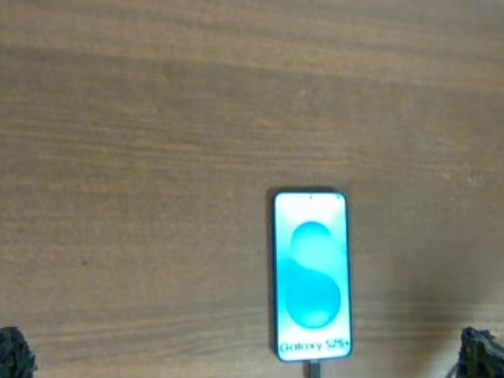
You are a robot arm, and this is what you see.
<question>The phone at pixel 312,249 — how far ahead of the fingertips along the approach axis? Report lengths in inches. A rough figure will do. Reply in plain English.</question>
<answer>Depth-wise, along the approach, the phone at pixel 312,249 lies in front of the fingers by 12 in.</answer>
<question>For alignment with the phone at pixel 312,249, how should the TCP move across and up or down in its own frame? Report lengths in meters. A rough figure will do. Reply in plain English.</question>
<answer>In the gripper's own frame, pointing the fingers straight at the phone at pixel 312,249 calls for a shift of 0.06 m to the right and 0.16 m down.</answer>
